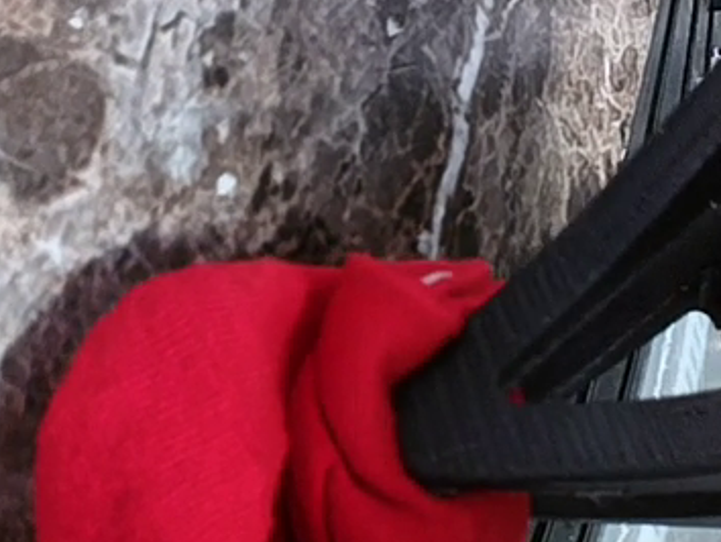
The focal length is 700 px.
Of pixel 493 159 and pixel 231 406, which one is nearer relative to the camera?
pixel 231 406

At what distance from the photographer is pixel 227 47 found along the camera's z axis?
0.087 m

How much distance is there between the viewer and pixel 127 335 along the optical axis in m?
0.070

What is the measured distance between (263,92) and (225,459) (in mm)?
49

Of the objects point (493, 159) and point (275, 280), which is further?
point (493, 159)

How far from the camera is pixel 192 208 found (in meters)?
0.084

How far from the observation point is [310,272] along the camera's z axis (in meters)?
0.090

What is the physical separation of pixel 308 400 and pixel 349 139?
4.3 cm

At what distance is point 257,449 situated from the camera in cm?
7.5

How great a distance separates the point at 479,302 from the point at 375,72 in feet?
0.146

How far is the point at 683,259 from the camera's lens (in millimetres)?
86

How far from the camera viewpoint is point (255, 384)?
0.077 metres

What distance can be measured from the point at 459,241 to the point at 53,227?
81mm

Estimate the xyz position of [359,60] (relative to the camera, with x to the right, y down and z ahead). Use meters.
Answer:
(0.000, -0.034, 0.109)

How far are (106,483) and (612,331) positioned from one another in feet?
0.208

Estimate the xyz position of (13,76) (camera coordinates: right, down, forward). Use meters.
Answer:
(-0.036, -0.020, 0.065)

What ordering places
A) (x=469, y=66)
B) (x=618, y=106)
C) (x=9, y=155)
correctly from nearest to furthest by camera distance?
(x=9, y=155) → (x=469, y=66) → (x=618, y=106)

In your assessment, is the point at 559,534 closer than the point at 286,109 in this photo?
No

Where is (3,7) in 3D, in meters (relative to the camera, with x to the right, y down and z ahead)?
(-0.038, -0.027, 0.063)

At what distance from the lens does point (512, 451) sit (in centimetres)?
7.8

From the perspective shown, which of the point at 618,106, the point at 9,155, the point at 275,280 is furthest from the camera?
the point at 618,106

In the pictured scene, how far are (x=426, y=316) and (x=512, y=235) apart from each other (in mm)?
68

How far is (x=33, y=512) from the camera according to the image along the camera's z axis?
2.58 inches
